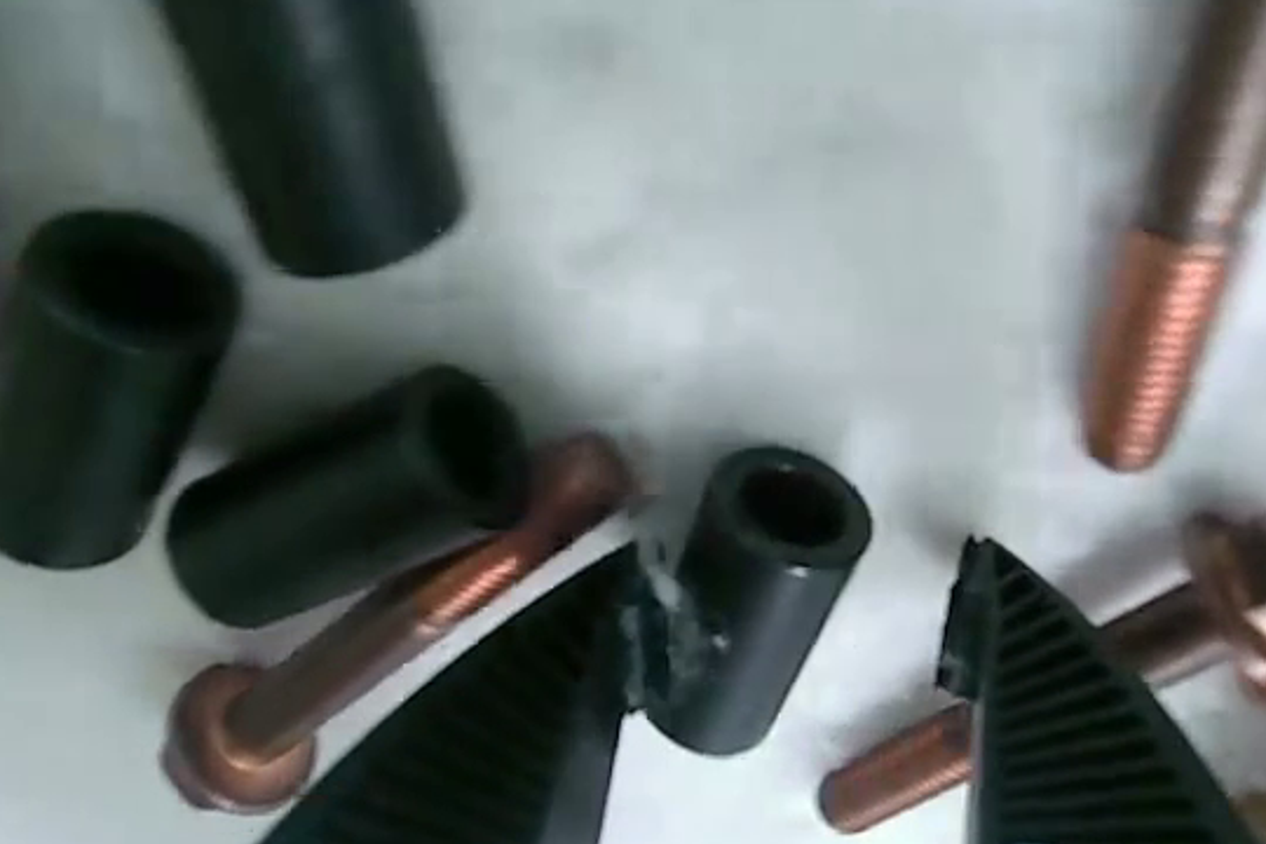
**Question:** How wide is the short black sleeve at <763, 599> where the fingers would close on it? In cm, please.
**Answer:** About 1.9 cm.

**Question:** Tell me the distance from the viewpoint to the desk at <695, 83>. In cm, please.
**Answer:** About 10.0 cm.

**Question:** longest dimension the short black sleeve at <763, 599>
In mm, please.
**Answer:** About 42 mm.

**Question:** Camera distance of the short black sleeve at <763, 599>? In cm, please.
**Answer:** About 12.3 cm.

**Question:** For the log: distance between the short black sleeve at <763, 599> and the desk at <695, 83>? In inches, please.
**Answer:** About 2.3 in.

